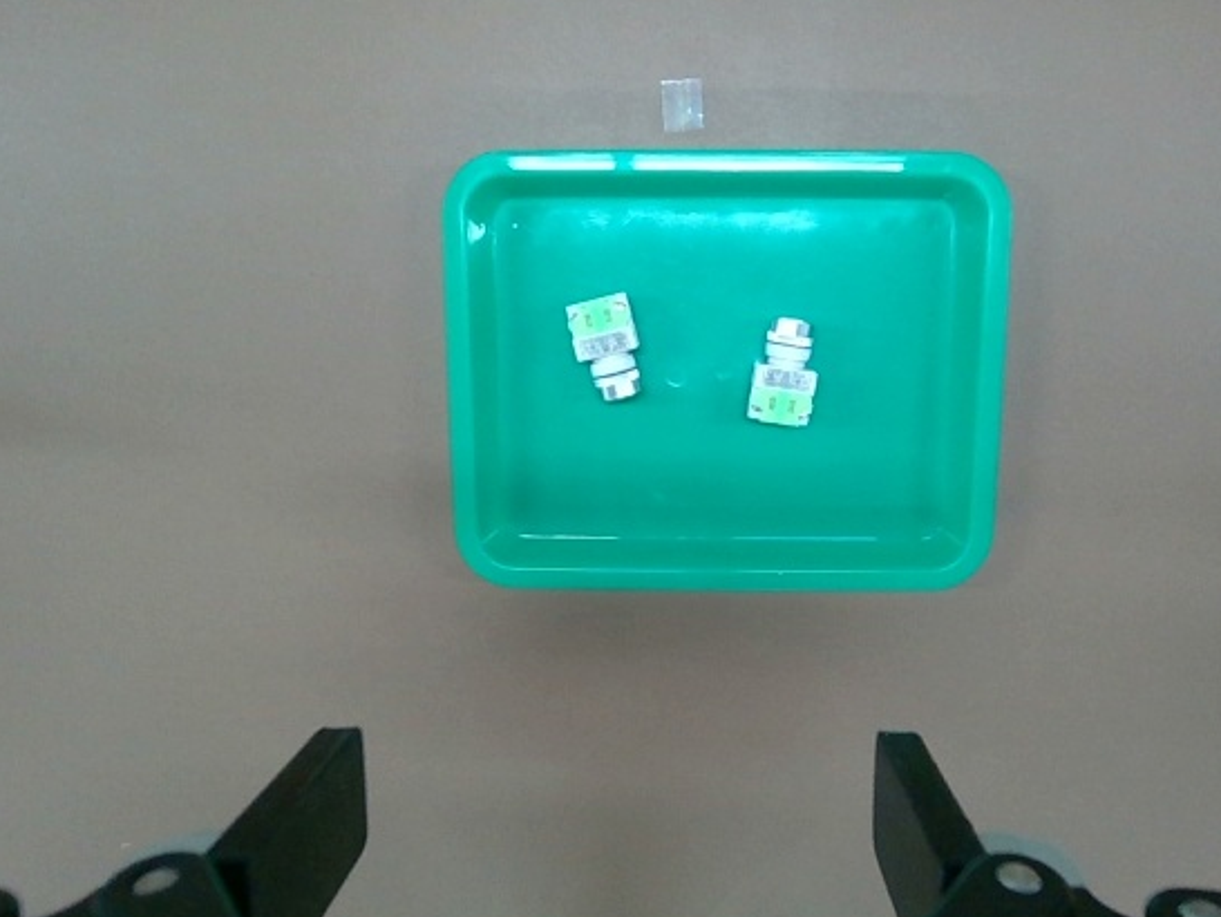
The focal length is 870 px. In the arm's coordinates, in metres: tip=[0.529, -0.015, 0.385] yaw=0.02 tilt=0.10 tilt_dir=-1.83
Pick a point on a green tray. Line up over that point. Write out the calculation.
Green tray: pixel (658, 490)
Where the gripper would land: (677, 410)
Gap right in the picture ≈ -0.014 m
Gap up in the picture ≈ -0.053 m
Picture right, in the arm's axes = (cos(yaw), sin(yaw)) = (cos(0.02), sin(0.02)) = (1.000, 0.020)
Picture up, in the arm's axes = (-sin(yaw), cos(yaw)) = (-0.020, 1.000)
Move = gap right × picture right + gap up × picture up = -0.014 × (1.000, 0.020) + (-0.053) × (-0.020, 1.000) = (-0.013, -0.053) m
New position = tip + move = (0.529, -0.015) + (-0.013, -0.053) = (0.516, -0.068) m
Distance to move = √((-0.013)² + (-0.053)²) = 0.055 m
Lined up before the move (within 0.02 m)? 0.055 ≥ 0.02, so no
